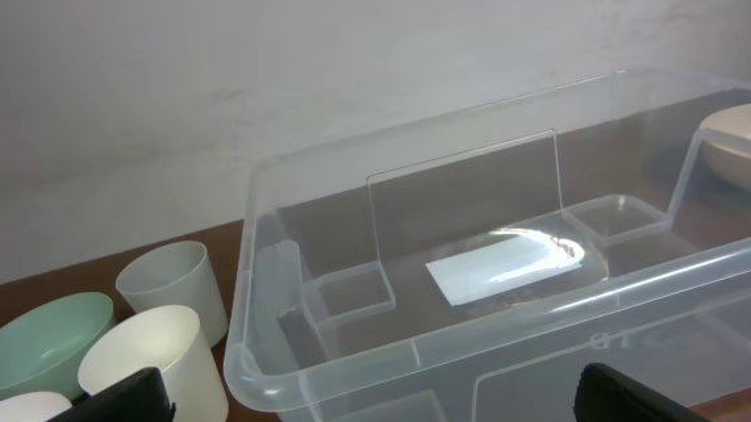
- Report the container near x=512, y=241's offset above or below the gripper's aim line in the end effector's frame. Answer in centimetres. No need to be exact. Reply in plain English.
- In the gripper frame, the vertical correction needed to align with the container near x=512, y=241 is 12 centimetres down.
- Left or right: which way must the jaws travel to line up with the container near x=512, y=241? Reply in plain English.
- Relative to my fingers, the container near x=512, y=241 is on my right.
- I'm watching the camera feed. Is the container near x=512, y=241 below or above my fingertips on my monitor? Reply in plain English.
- In the picture, the container near x=512, y=241 is above the fingertips.
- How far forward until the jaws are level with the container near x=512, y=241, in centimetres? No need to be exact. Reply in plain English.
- For the fingertips to be even with the container near x=512, y=241, the arm must advance 31 centimetres.
